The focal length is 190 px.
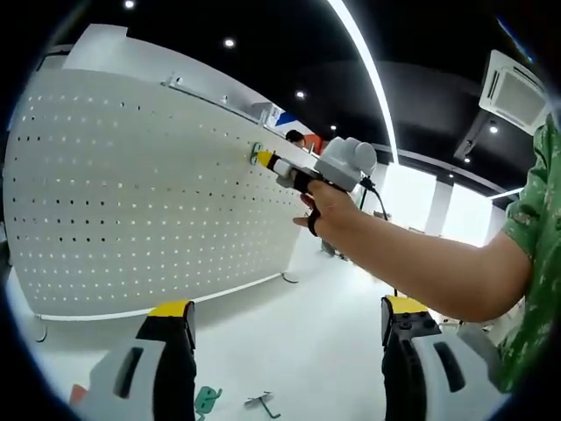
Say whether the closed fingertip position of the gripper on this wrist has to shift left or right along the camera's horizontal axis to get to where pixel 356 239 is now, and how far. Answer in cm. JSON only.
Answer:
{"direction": "right", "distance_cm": 10.4}

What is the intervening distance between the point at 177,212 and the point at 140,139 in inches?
4.99

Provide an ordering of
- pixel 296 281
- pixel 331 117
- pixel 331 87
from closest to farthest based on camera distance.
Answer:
pixel 296 281 < pixel 331 87 < pixel 331 117

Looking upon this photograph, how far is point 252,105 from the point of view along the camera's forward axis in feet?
9.230

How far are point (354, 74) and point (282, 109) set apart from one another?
186.5cm

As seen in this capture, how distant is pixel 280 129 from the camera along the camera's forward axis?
3.709 meters

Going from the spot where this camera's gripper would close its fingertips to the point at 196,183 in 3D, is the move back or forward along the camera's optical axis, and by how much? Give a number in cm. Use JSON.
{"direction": "forward", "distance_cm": 14.2}

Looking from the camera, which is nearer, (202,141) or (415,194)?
(202,141)

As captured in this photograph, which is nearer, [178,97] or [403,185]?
[178,97]

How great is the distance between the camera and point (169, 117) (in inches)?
7.59

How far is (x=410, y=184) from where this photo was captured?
460.4 centimetres

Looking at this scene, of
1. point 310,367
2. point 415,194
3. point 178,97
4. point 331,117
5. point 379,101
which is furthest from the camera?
point 415,194

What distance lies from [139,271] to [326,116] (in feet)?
14.827

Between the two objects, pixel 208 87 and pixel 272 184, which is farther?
pixel 208 87

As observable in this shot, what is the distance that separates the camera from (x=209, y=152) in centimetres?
26.5

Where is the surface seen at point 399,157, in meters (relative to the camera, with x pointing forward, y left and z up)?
(4.571, -3.377, 1.703)

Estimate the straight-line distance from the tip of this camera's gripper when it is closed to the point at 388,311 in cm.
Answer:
7.4

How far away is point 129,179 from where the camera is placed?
0.177 m

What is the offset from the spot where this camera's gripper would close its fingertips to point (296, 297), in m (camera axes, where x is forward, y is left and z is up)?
(0.344, -0.033, -0.174)

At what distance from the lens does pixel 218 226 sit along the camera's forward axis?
1.079 feet

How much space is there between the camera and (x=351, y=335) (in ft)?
1.132

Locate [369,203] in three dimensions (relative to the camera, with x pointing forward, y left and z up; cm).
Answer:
(507.7, -247.6, 32.2)

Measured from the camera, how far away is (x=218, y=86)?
7.492 feet

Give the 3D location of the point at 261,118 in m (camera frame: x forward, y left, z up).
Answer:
(2.452, 0.350, 1.408)

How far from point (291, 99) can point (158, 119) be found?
3956 mm

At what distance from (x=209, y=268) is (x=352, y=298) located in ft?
1.430

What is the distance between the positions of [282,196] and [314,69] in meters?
2.922
